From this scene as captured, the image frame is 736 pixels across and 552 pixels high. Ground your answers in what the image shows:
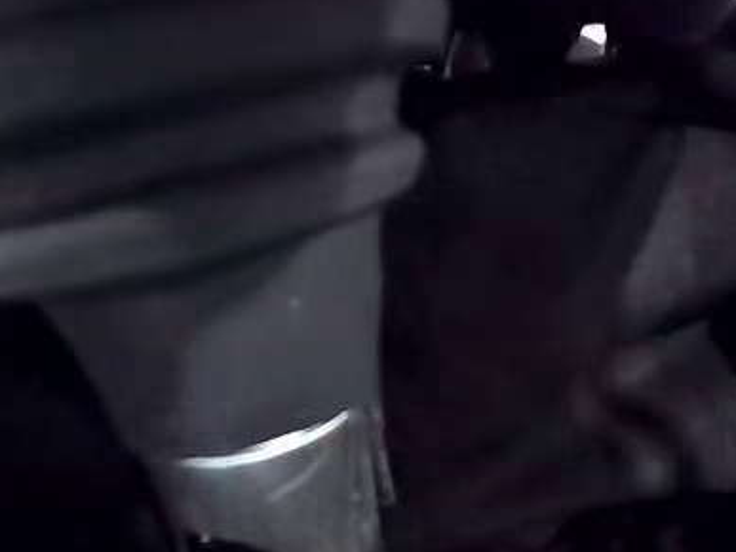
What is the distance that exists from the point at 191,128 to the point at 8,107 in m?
0.013

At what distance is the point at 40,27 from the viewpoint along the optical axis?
46 millimetres

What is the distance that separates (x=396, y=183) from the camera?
0.062 meters

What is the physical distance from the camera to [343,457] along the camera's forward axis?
0.219ft

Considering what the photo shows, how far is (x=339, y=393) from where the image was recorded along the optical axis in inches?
2.57

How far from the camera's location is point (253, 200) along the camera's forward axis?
53 mm

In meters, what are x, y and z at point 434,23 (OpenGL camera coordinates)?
(0.007, 0.026, -0.062)

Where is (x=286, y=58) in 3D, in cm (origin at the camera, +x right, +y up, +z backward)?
(-0.7, 1.8, -5.0)

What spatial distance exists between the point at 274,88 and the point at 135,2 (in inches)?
0.44

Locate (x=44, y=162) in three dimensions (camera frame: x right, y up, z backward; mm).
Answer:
(-26, 9, -50)

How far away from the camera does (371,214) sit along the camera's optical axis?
0.062 m

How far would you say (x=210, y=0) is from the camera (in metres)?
0.047

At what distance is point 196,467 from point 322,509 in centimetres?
1.5

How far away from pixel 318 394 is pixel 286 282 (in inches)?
0.56

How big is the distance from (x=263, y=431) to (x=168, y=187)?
0.028 metres

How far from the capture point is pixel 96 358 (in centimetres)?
6.3

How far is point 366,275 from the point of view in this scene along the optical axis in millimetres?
64

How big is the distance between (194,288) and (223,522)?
0.097 feet
